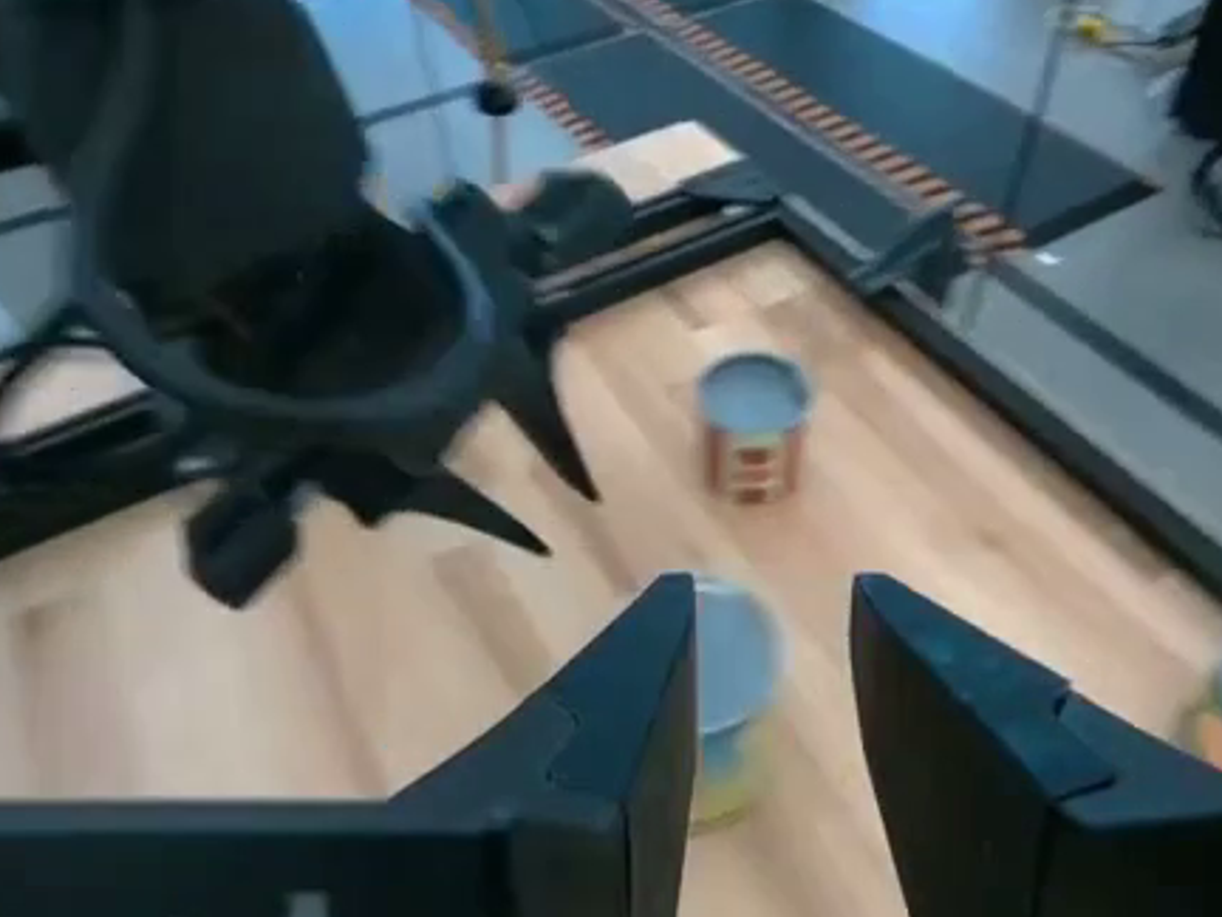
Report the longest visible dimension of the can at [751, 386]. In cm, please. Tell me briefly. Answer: Around 8.2 centimeters long.
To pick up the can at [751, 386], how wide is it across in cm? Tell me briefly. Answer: 5.0 centimeters wide.
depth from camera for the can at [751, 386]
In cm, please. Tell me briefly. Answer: Roughly 50.7 centimeters.
